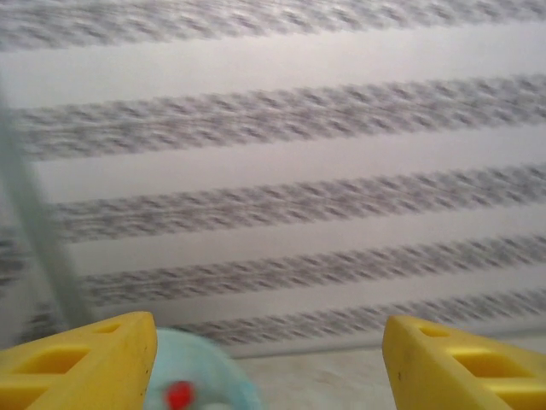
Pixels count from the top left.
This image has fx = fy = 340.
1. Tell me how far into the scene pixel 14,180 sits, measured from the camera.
435 millimeters
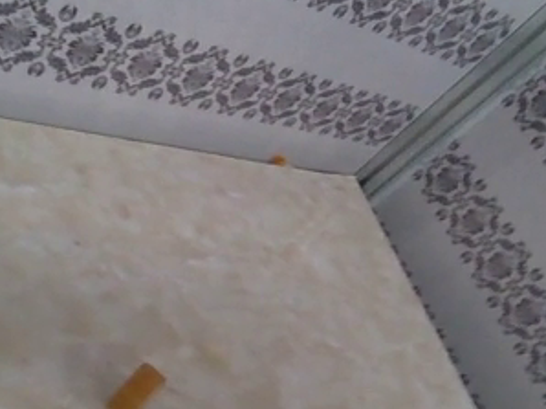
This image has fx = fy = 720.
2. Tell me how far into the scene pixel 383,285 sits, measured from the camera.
789 millimeters
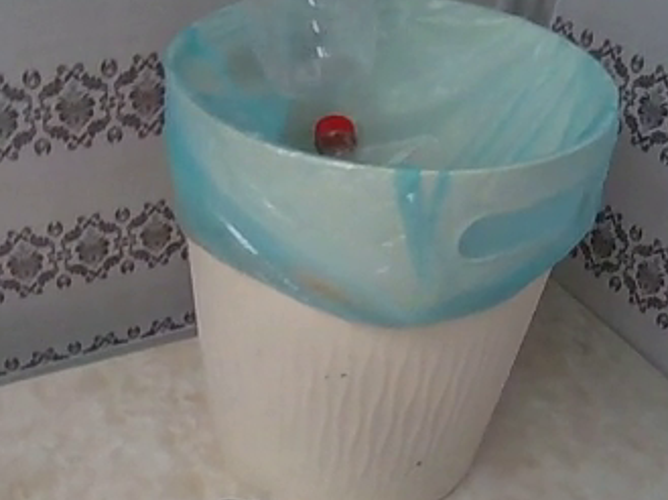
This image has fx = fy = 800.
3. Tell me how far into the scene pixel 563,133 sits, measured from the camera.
521 millimeters
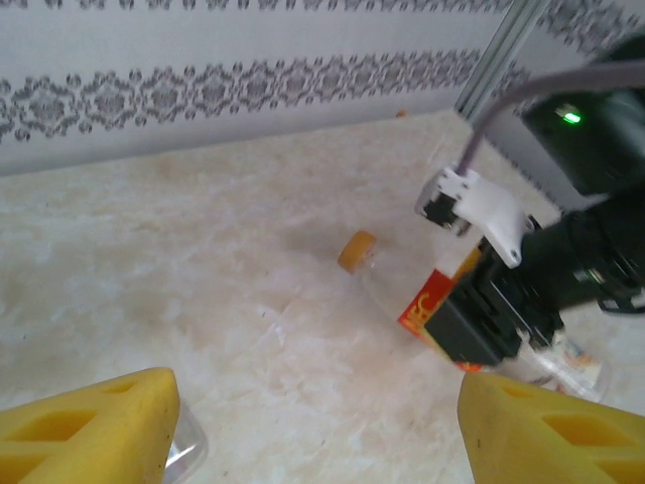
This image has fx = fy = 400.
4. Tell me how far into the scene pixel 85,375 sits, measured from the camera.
327 millimeters
